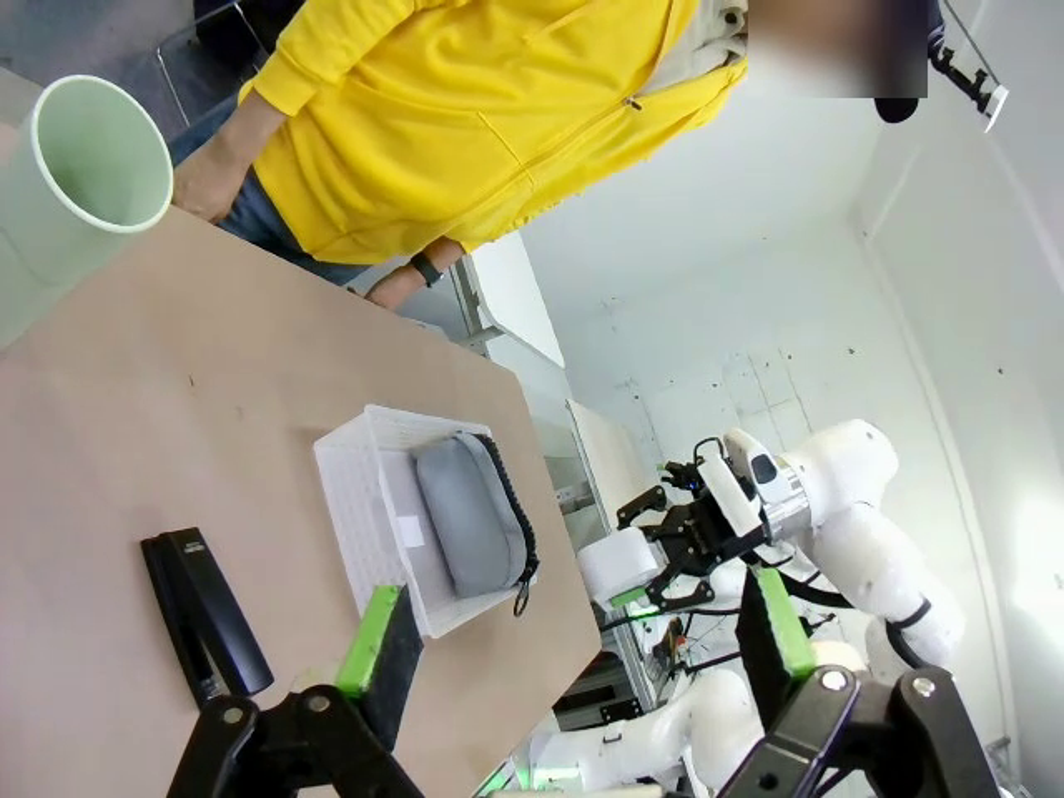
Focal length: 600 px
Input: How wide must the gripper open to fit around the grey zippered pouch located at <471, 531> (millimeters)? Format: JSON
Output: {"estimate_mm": 107}
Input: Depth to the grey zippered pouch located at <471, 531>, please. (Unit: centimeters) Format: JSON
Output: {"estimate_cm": 67.4}
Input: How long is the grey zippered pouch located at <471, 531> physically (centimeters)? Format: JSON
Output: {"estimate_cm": 18.8}
